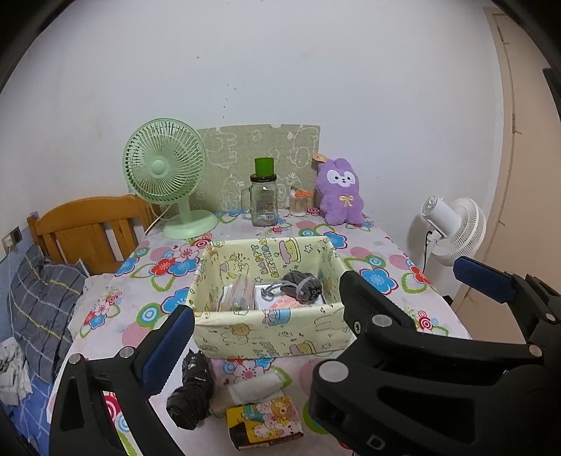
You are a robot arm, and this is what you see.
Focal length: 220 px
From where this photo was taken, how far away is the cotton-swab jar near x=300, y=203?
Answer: 651mm
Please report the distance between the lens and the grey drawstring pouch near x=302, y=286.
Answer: 315mm
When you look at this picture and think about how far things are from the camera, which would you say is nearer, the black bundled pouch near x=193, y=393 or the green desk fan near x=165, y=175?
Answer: the black bundled pouch
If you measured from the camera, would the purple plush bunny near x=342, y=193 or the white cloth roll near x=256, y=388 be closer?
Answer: the white cloth roll
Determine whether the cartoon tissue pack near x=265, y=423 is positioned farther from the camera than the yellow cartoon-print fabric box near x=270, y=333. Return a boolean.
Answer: false
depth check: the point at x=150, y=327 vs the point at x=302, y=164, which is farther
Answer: the point at x=302, y=164
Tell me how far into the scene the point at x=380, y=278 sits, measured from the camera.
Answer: 404mm
